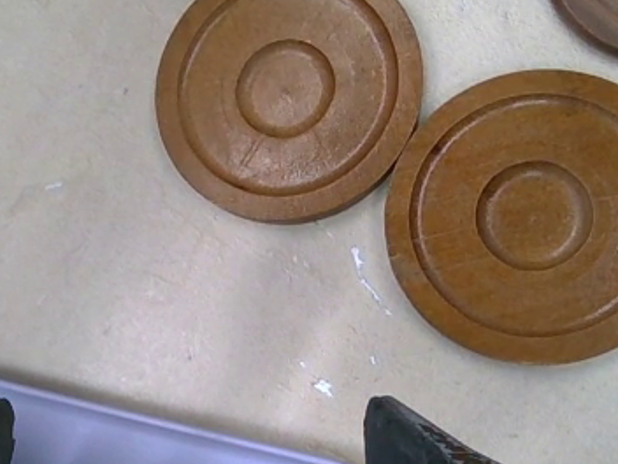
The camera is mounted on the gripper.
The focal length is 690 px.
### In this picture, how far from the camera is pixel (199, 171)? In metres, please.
Somewhere near 0.286 m.

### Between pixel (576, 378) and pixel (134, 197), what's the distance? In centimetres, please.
Around 19.3 cm.

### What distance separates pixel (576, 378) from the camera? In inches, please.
10.4 in from the camera.

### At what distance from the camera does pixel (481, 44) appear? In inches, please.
Depth: 11.2 in.

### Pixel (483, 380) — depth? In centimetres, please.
Close to 26.7 cm.

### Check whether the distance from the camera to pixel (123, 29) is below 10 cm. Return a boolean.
false

